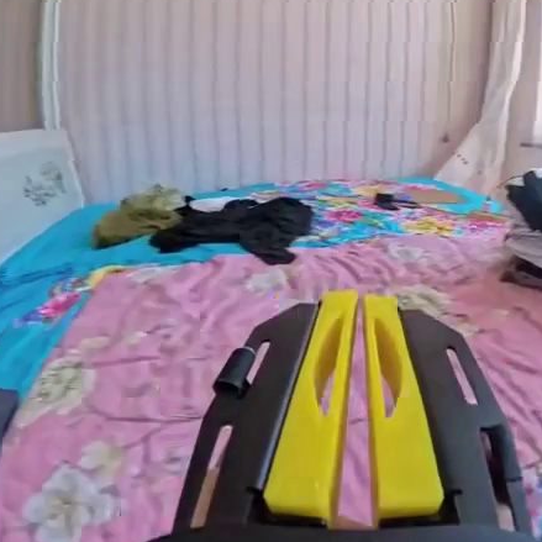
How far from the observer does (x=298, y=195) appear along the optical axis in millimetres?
2051

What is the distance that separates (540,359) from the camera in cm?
54.7

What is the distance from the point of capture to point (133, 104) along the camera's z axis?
221.1 cm

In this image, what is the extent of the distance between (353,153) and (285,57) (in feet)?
2.846

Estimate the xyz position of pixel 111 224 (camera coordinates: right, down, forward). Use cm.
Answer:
(-75.6, -21.9, 158.5)

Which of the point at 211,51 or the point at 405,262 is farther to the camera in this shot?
the point at 211,51

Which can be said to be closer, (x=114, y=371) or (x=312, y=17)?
(x=114, y=371)

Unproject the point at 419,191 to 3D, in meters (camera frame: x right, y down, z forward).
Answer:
(0.916, -0.514, 2.029)

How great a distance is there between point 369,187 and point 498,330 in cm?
168.0

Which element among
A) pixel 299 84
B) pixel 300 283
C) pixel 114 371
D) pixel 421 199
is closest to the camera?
pixel 114 371

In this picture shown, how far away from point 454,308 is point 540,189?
1.429ft

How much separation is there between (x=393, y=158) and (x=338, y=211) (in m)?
1.221

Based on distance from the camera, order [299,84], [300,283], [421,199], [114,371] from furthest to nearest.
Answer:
[299,84] → [421,199] → [300,283] → [114,371]

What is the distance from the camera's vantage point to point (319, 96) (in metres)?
2.315

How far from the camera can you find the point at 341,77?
2.263m

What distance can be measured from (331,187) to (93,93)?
70.77 inches

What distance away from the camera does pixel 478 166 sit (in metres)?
2.328

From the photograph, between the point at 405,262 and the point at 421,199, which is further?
the point at 421,199

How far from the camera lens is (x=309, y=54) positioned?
2.191 meters

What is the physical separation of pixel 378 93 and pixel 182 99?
55.20 inches

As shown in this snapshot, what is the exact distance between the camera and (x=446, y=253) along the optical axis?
1.082m

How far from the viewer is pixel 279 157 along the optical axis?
2464 millimetres

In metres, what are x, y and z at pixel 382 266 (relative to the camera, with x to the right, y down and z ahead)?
(0.340, -0.017, 1.033)
